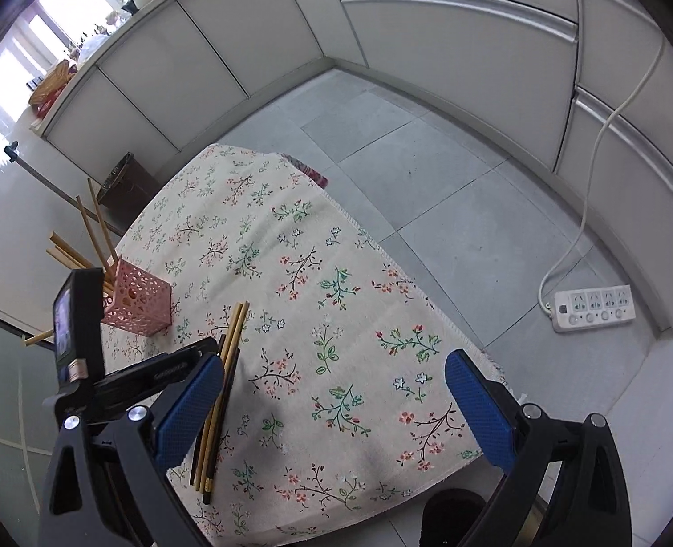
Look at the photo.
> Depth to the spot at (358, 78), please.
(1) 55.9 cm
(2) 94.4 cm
2
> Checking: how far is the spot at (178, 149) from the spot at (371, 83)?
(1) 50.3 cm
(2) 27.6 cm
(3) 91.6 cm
3
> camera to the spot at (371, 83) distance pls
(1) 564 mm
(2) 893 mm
2
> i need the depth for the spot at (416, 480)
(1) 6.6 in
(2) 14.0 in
1
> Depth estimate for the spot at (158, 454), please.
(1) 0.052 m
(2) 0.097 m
1
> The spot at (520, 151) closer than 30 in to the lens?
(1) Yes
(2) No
1
